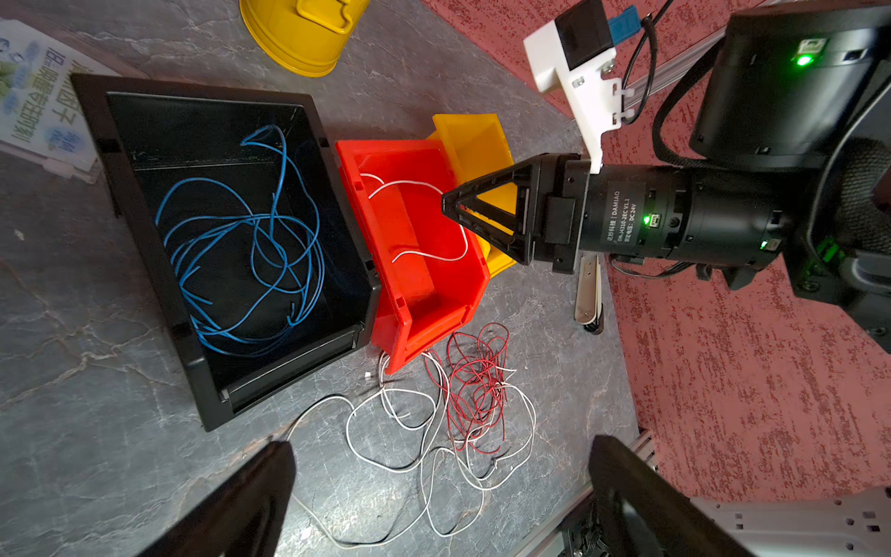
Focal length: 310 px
Prompt: How far apart are the jaw tips and the black cylindrical motor housing at x=627, y=217 in inches? A rough figure will do.
Response: 7 inches

